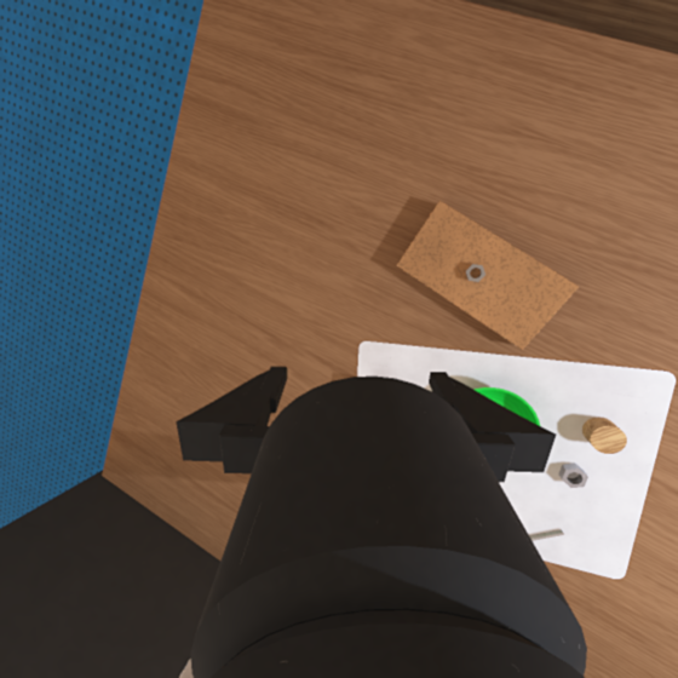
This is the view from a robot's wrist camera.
**Question:** Given the box at pixel (504, 286) and the spot at pixel (316, 195), return the one closer to the camera.
**Answer:** The box at pixel (504, 286), by the look of it.

**Question:** Tell me how far into the scene the spot at pixel (49, 613) sits, measured from the camera.
**Answer:** 498 millimeters from the camera.

**Question:** Work out how far the nut at pixel (481, 276) is from the camera's viewpoint.
**Answer:** The camera is 383 millimeters from the nut at pixel (481, 276).

